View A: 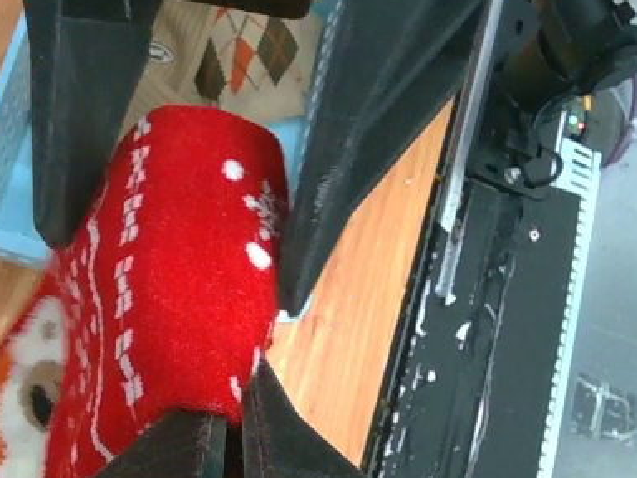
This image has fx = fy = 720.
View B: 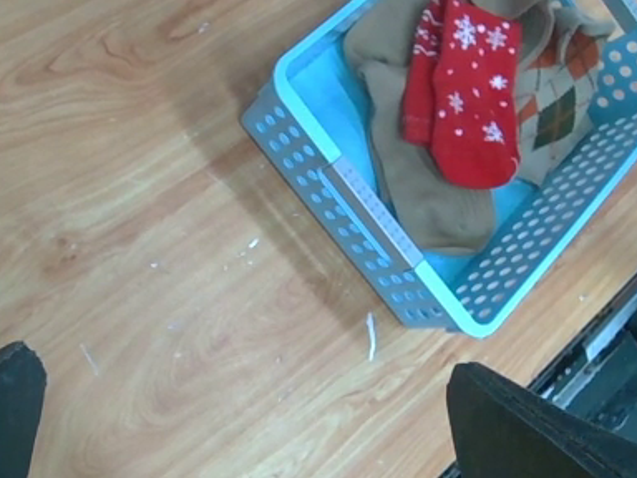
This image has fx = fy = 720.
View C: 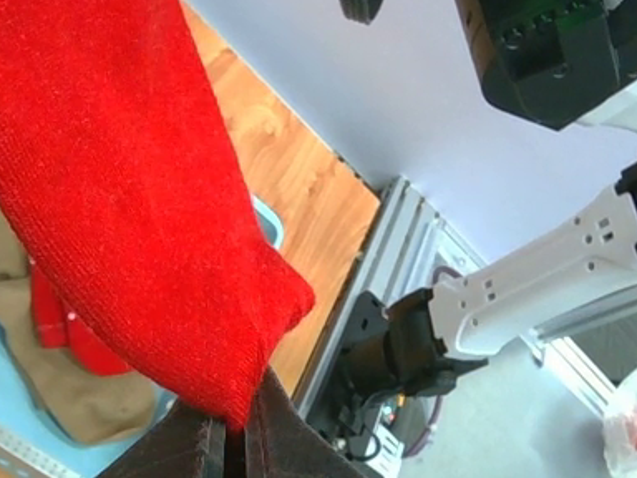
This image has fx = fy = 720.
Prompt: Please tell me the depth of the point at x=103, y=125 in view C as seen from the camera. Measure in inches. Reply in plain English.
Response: The distance from the camera to the point at x=103, y=125 in view C comes out to 3.6in.

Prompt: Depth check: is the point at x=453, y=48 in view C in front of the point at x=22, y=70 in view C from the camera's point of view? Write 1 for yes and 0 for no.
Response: 0

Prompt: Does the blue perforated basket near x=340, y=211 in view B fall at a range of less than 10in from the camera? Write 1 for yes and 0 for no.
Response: 0

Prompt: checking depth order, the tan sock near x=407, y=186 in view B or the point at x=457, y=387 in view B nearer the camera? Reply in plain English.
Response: Checking the tan sock near x=407, y=186 in view B against the point at x=457, y=387 in view B, the one with less depth is the point at x=457, y=387 in view B.

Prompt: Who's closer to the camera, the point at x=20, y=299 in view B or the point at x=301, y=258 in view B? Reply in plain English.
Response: Of the point at x=20, y=299 in view B and the point at x=301, y=258 in view B, the camera is closer to the point at x=20, y=299 in view B.

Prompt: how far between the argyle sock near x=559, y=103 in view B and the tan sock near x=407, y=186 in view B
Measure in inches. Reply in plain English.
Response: A string stretched from the argyle sock near x=559, y=103 in view B to the tan sock near x=407, y=186 in view B would measure 5.9in.

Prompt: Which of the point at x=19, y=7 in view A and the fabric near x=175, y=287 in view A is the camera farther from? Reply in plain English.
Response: Of the point at x=19, y=7 in view A and the fabric near x=175, y=287 in view A, the one with the larger depth is the point at x=19, y=7 in view A.

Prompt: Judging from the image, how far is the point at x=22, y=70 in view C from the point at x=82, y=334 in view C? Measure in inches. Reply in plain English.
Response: The estimated distance from the point at x=82, y=334 in view C to the point at x=22, y=70 in view C is 17.3in.

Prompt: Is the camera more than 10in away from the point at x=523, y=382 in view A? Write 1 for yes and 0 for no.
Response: 1

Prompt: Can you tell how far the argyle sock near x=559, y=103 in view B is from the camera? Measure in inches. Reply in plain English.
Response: From the look of it, the argyle sock near x=559, y=103 in view B is 22.7in from the camera.

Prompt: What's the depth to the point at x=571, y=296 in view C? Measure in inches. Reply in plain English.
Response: The point at x=571, y=296 in view C lies at roughly 20.9in from the camera.

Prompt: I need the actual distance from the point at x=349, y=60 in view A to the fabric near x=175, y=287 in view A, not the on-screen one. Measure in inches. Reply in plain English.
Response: A straight line from the point at x=349, y=60 in view A to the fabric near x=175, y=287 in view A would be 2.0in long.

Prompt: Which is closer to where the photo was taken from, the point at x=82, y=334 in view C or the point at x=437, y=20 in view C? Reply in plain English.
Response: From the camera's viewpoint, the closer of the point at x=82, y=334 in view C and the point at x=437, y=20 in view C is the point at x=82, y=334 in view C.

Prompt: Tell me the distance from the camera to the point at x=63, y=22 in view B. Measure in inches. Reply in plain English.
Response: The photo places the point at x=63, y=22 in view B at a depth of 17.6in.

